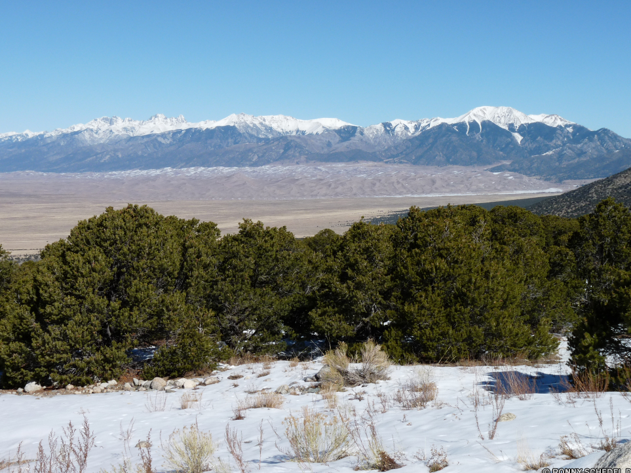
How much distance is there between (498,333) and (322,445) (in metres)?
8.90

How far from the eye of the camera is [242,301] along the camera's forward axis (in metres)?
15.9

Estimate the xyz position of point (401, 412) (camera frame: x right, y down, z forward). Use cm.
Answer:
(144, 292, 750)

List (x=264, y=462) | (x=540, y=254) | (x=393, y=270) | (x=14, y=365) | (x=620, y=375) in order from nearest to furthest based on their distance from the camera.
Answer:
(x=264, y=462)
(x=620, y=375)
(x=14, y=365)
(x=393, y=270)
(x=540, y=254)

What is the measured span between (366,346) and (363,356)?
0.50 m

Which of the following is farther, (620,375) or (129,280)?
(129,280)

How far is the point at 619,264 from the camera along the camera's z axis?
20577mm

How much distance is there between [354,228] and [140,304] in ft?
25.5

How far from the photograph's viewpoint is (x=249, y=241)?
16.9 metres

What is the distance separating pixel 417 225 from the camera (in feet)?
57.9

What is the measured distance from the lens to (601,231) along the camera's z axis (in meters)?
21.3

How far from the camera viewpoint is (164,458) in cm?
609

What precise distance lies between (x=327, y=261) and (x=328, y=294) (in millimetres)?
1368

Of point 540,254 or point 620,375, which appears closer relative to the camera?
point 620,375

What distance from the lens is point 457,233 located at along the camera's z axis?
50.6 feet

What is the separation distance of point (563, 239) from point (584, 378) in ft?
71.3

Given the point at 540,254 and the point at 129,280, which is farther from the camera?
the point at 540,254

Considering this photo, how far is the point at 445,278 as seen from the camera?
46.8 ft

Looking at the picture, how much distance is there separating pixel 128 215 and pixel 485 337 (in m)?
11.6

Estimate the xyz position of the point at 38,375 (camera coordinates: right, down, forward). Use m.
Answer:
(-7.56, 3.78, 12.35)

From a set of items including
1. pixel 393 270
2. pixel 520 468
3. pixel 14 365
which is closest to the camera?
pixel 520 468

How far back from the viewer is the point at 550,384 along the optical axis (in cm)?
956

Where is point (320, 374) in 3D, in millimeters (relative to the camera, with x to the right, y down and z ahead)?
(122, 3203, 10487)
